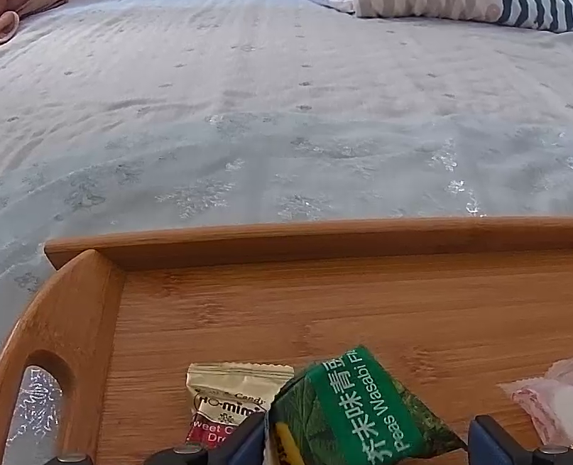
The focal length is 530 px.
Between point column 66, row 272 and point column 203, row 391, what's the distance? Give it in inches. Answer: 3.4 in
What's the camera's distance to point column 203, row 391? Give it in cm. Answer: 18.9 cm
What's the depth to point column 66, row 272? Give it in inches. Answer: 8.8 in
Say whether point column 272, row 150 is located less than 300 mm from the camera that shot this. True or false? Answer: false
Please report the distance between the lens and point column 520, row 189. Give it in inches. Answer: 13.5 in
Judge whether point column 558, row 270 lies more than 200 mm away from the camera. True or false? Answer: true
